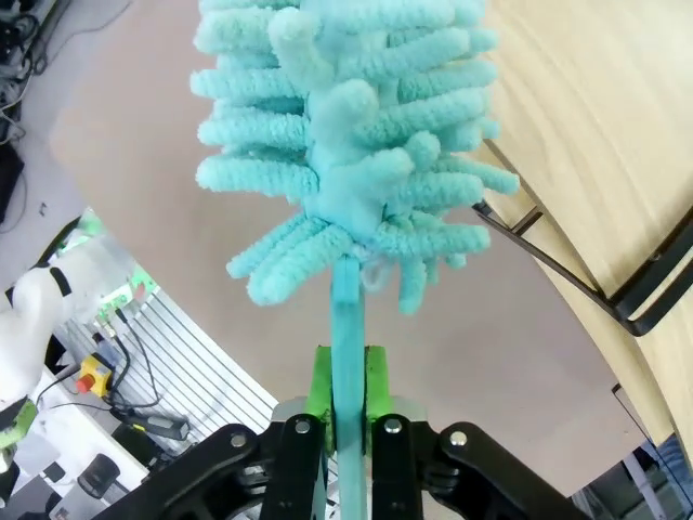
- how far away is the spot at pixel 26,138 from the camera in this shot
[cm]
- The spot at pixel 26,138 sits about 150.5cm away.
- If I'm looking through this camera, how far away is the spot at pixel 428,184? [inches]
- Roughly 4.2in.
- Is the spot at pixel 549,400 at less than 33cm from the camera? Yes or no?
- No.
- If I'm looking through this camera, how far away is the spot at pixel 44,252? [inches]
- Approximately 24.4in.
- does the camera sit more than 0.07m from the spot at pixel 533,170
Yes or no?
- Yes.
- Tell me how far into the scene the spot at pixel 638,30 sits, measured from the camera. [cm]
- Somewhere near 12.2cm.
